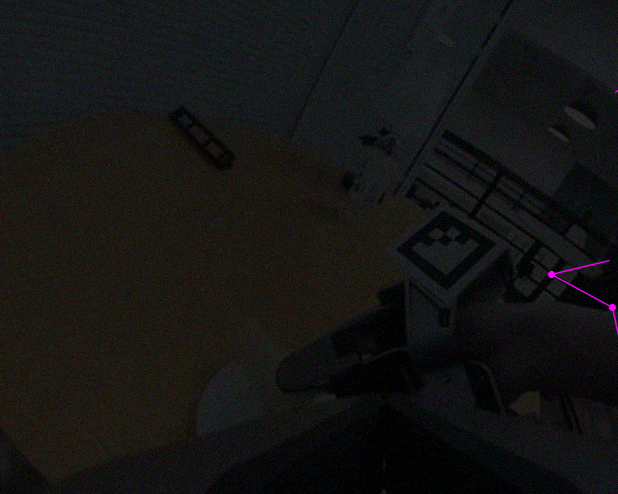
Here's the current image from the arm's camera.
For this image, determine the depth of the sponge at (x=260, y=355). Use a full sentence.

The camera depth at the sponge at (x=260, y=355) is 10.8in.

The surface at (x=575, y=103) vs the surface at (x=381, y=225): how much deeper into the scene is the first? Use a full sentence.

How much farther the surface at (x=575, y=103) is than the surface at (x=381, y=225) from the camera: 84.1in.

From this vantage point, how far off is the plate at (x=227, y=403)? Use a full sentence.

The plate at (x=227, y=403) lies at roughly 10.6in from the camera.

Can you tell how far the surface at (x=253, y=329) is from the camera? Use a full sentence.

The z-distance from the camera to the surface at (x=253, y=329) is 11.3in.

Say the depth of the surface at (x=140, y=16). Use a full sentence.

Looking through the camera, the surface at (x=140, y=16) is about 22.9in away.

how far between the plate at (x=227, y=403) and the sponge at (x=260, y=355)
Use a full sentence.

As the crow flies, the plate at (x=227, y=403) to the sponge at (x=260, y=355) is 2.0in.

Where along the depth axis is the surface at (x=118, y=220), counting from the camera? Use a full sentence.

Along the camera's viewing axis, the surface at (x=118, y=220) is 15.9in out.

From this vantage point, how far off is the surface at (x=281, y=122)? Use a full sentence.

The camera sees the surface at (x=281, y=122) at a depth of 45.0in.

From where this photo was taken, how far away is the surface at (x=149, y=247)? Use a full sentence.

The surface at (x=149, y=247) is at a depth of 15.5in.

